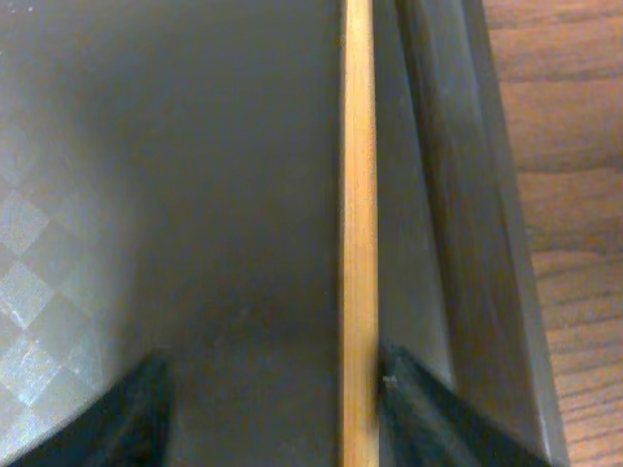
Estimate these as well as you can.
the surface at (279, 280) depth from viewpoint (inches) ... 4.1
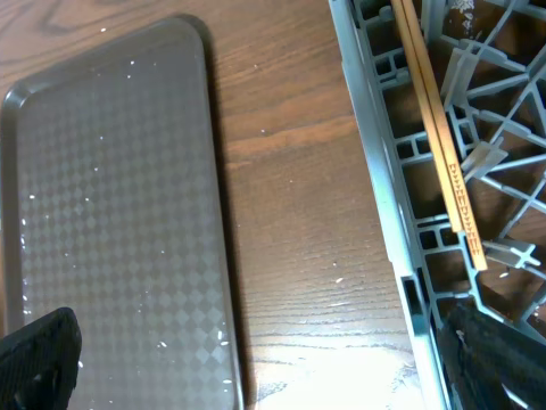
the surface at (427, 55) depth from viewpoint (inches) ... 10.4
